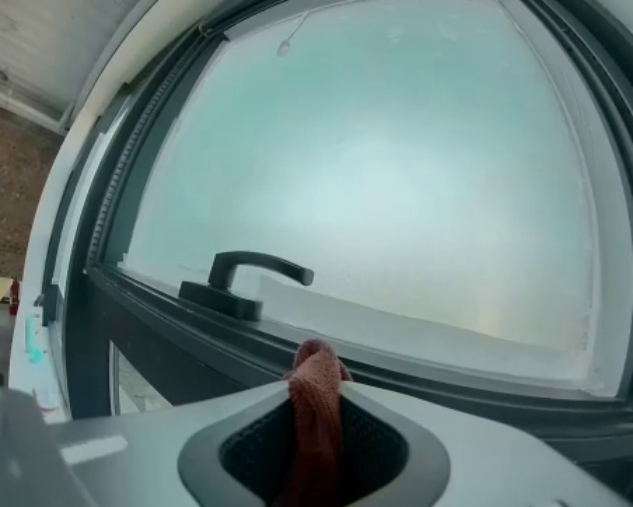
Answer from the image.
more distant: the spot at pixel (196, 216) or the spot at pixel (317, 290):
the spot at pixel (196, 216)
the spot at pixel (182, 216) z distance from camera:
33 cm
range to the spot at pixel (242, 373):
12 cm
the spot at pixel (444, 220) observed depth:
18 cm
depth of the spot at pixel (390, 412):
6 cm
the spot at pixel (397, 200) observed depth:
20 cm
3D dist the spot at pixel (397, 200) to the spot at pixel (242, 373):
20 cm
